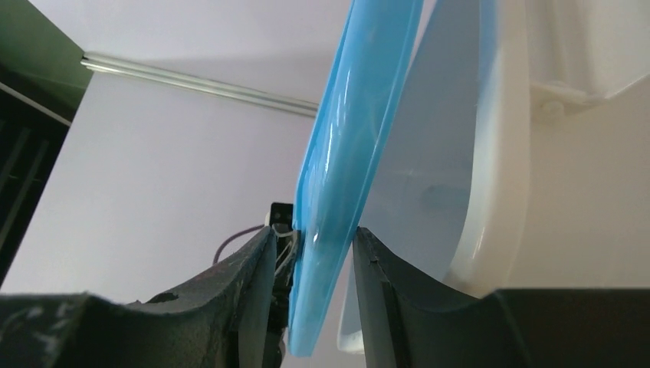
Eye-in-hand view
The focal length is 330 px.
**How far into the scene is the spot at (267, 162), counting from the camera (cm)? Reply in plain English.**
The spot at (267, 162) sits 82.5 centimetres from the camera.

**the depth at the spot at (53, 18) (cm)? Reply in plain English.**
The estimated depth of the spot at (53, 18) from the camera is 71.6 centimetres.

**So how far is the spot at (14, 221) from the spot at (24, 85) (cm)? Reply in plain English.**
The distance separating the spot at (14, 221) and the spot at (24, 85) is roughly 83.2 centimetres.

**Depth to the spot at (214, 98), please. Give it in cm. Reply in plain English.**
The distance from the camera to the spot at (214, 98) is 86.1 centimetres.

